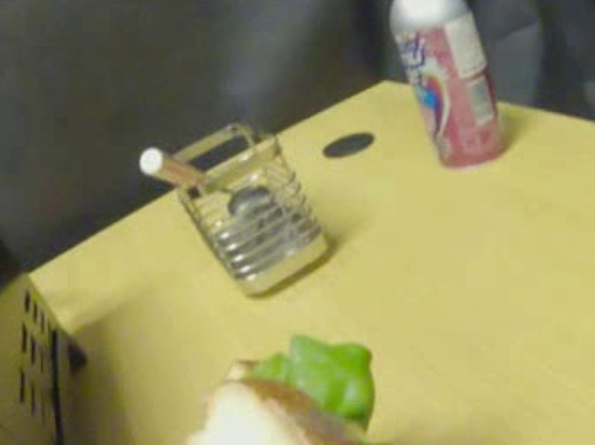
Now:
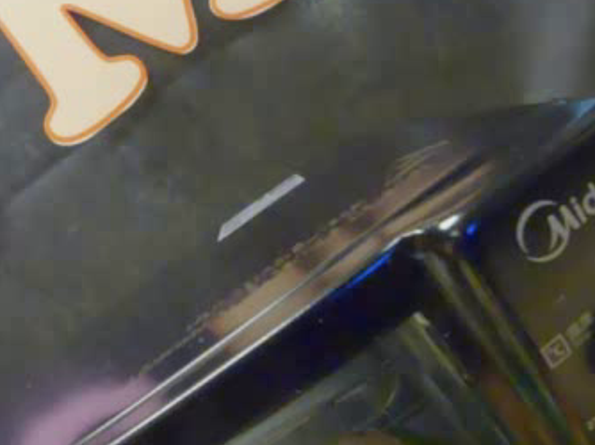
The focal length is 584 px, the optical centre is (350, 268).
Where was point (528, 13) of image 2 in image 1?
[239, 5]
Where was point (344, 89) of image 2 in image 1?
[31, 67]
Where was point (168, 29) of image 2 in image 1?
out of view
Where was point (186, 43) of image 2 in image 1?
out of view
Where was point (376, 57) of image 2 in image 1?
[68, 39]
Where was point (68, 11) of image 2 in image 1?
out of view
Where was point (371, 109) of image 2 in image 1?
[52, 87]
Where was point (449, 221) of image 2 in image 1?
moved
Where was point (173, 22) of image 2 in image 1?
out of view
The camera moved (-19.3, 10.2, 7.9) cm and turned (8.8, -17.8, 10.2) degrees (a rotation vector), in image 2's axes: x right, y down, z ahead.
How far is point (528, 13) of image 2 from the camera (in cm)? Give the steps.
In image 1: (239, 5)
Lens distortion: too large to triangulate
Depth by eye ≈ 61.7 cm
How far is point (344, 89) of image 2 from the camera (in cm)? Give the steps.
In image 1: (31, 67)
Lens distortion: too large to triangulate
Depth by eye ≈ 58.7 cm
